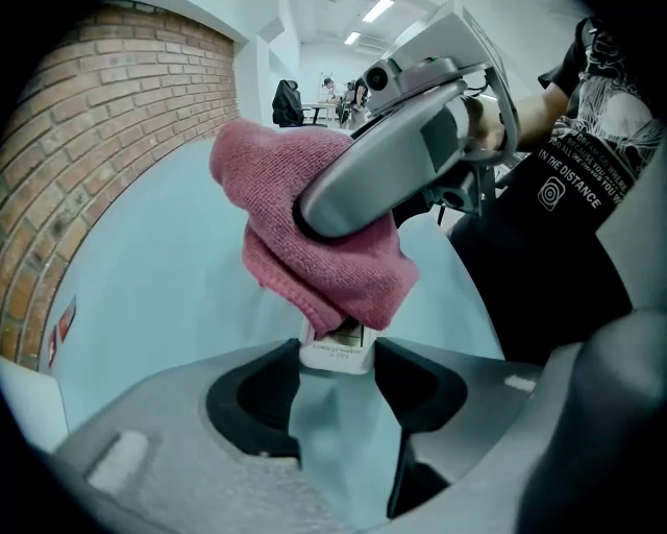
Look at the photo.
For this photo, is the remote control seen at (x=334, y=350) or the surface at (x=207, y=214) closer to the camera?
A. the surface at (x=207, y=214)
B. the remote control seen at (x=334, y=350)
Answer: B
How far is it from the surface at (x=207, y=214) over to the remote control seen at (x=334, y=350)?
A. 22.3 cm
B. 11.7 cm
Answer: A
What's the depth to the surface at (x=428, y=305)?
A. 6.6 cm
B. 12.9 cm
C. 9.2 cm
D. 4.7 cm
Answer: B
From the viewpoint of this shot, is the surface at (x=344, y=218) under 3 cm away?
A. Yes
B. No
Answer: B
4 cm — is the surface at (x=212, y=333) closer than that to the camera?
A. No
B. Yes
Answer: A
